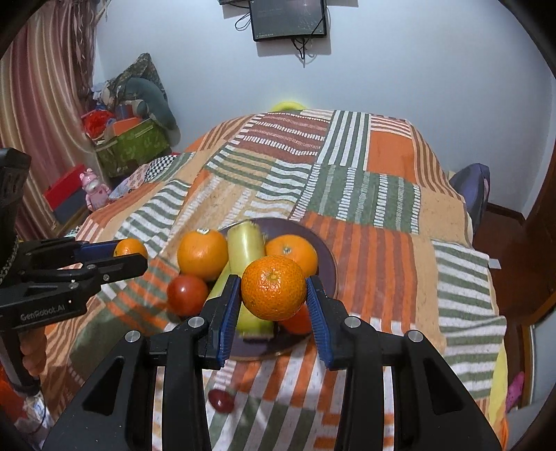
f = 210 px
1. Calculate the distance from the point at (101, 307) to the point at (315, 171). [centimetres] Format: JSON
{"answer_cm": 42.9}
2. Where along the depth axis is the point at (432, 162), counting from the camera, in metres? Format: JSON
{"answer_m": 0.402}
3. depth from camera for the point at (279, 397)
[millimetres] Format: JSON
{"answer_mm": 143}
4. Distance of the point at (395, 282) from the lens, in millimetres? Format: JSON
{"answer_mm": 208}
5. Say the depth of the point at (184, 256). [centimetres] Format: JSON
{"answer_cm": 22.7}
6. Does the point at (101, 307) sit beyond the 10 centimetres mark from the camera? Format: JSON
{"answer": true}
